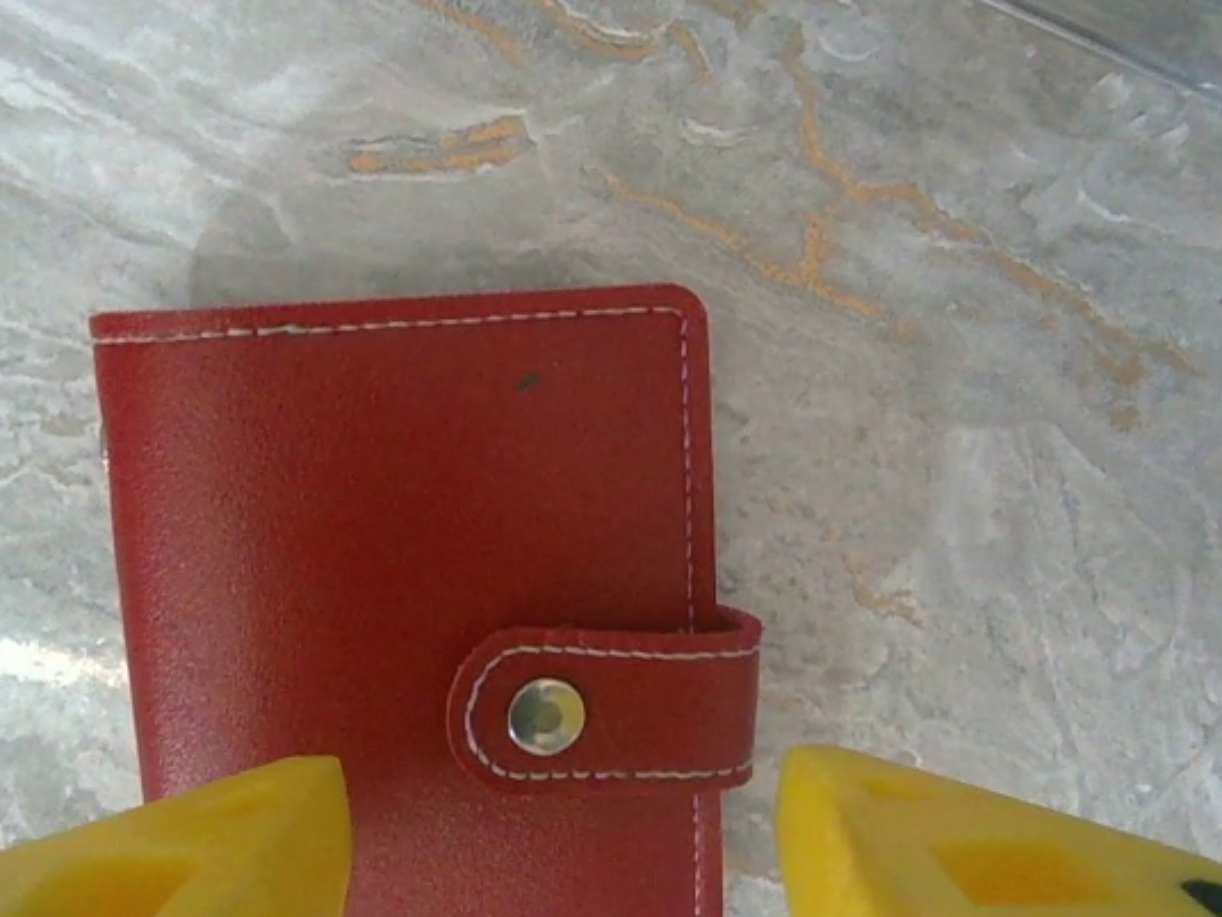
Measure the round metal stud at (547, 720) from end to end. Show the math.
True size ≈ 1.0 cm
Opposite edges: (547, 678), (547, 756)
Apparent size = 756 - 678 = 78 px
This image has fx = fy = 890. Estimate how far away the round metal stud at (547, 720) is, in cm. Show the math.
Distance = focal length · true size / apparent size = 890 · 1.0 / 78 = 11.4 cm
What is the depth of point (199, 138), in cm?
11.5
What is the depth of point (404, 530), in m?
0.110
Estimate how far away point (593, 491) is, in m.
0.112
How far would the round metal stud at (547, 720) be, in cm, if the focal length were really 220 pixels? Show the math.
Distance = focal length · true size / apparent size = 220 · 1.0 / 78 = 2.8 cm
